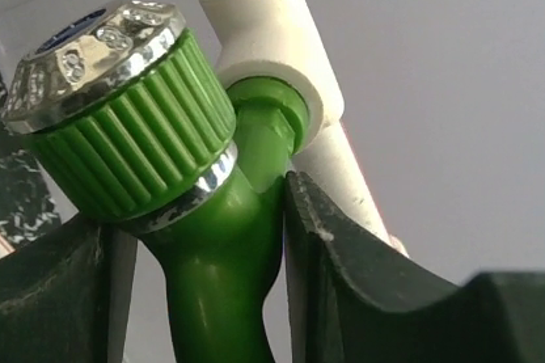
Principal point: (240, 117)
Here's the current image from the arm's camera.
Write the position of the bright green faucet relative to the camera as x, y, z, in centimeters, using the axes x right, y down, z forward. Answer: (-1.3, 0.6, 9.8)
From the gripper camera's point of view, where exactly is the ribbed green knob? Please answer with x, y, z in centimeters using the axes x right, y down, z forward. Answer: (-2.0, -0.2, 9.3)
